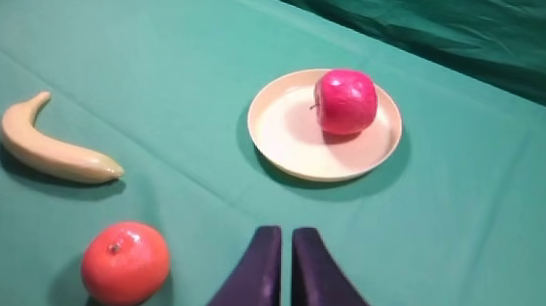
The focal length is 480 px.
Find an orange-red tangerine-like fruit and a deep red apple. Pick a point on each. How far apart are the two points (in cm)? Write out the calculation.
Orange-red tangerine-like fruit: at (124, 263), depth ≈ 40.9 cm
Deep red apple: at (344, 101), depth ≈ 52.4 cm
Gap in the image plane ≈ 24.9 cm
Depth gap = 52.4 − 40.9 = 11.5 cm
Total distance = √(gap in the image plane² + depth gap²) = √(24.9² + 11.5²) = 27.4 cm
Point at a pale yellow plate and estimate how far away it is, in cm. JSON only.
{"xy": [284, 130], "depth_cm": 58.6}
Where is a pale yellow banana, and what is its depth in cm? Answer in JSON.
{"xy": [52, 149], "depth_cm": 52.3}
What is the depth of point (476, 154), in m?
0.560
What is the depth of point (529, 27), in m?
0.603
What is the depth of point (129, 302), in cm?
41.6
